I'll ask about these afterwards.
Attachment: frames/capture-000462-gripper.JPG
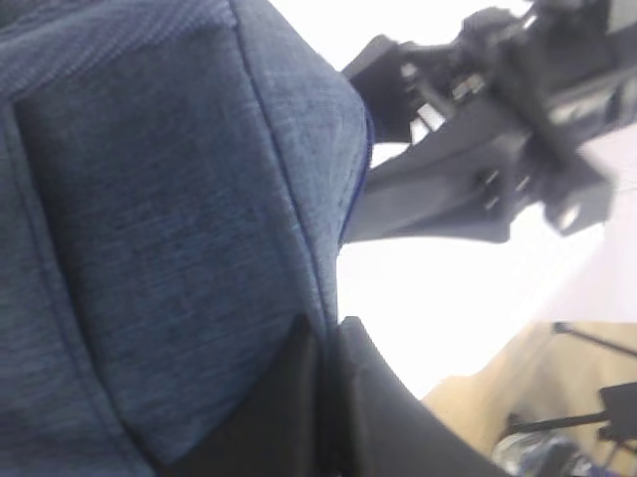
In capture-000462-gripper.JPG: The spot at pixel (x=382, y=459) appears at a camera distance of 6.4 cm.
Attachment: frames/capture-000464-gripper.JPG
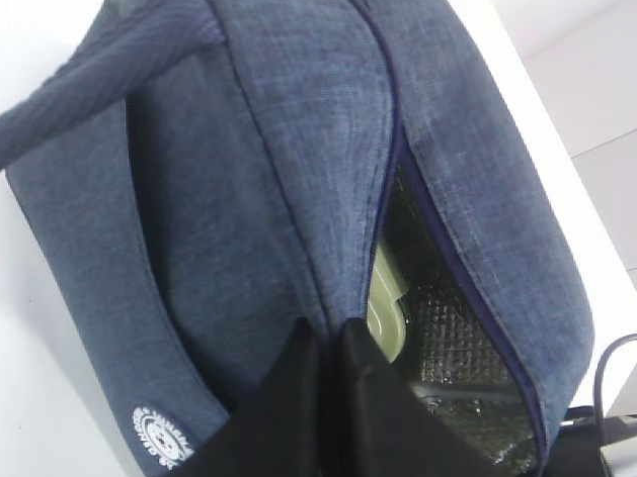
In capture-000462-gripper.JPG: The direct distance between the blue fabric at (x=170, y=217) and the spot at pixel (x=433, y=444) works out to 7.0 cm.
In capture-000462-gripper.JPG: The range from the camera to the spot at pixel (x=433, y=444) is 6.8 cm.
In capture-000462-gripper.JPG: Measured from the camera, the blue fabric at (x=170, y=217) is 10.8 cm away.
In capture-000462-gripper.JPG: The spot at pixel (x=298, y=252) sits 10.8 cm from the camera.
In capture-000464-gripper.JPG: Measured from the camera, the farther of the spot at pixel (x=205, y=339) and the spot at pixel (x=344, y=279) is the spot at pixel (x=205, y=339).
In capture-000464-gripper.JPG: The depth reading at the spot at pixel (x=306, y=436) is 7.2 cm.
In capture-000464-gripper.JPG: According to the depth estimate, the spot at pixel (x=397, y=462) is 6.5 cm from the camera.
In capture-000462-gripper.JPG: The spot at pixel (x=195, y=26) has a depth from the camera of 10.6 cm.
